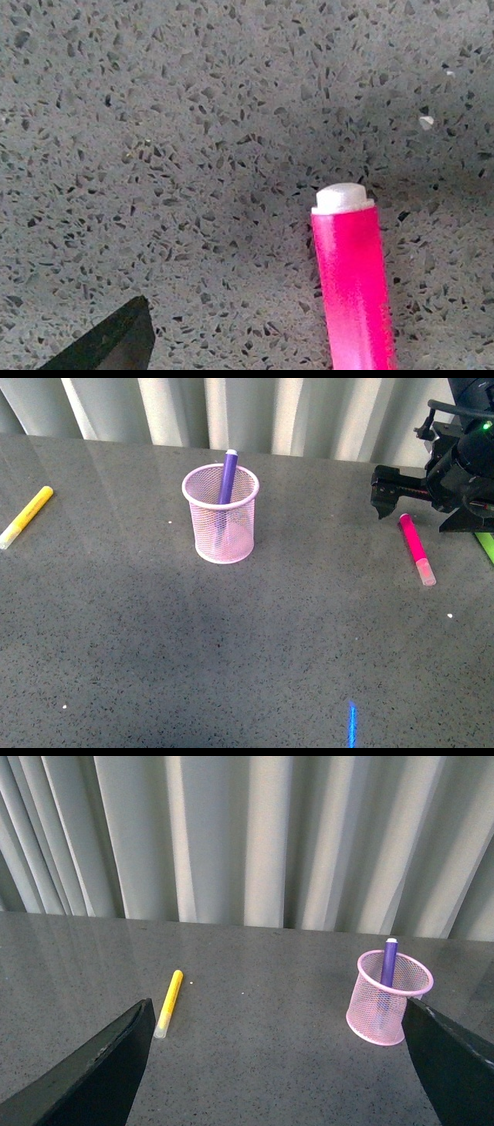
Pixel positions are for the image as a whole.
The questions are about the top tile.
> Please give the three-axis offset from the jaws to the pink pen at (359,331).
right 0.6 cm, down 0.9 cm, forward 0.3 cm
